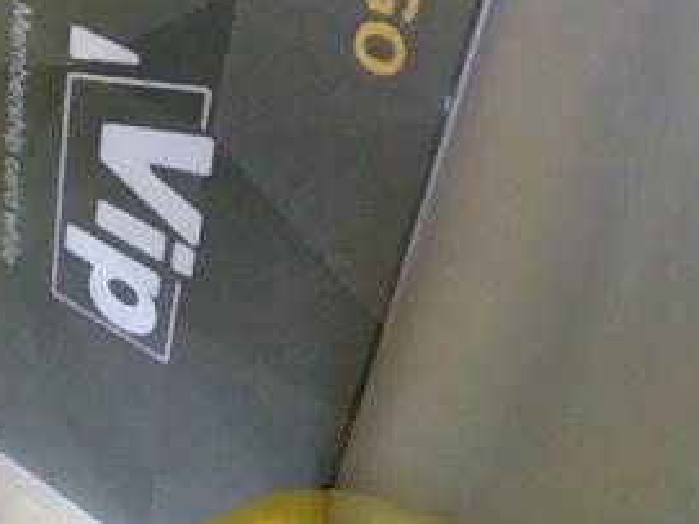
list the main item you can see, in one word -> card
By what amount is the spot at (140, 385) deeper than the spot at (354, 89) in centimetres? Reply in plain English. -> That's about 2.7cm.
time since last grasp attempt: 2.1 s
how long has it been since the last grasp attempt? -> it's been 2.1 s since the last grasp attempt.
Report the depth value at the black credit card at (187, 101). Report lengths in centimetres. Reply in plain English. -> 8.2cm from the camera.
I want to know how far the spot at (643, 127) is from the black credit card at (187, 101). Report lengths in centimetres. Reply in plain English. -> Just about 3.6cm.
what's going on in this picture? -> a close-up of a dark grey vip membership card turned sideways, next to a plain greyish-beige surface, with a bit of something yellow at the bottom edge.
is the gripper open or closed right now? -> can't really tell, since too little of the gripper shows in this view.
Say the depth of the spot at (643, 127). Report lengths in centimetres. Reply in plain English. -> That's 6.8cm.
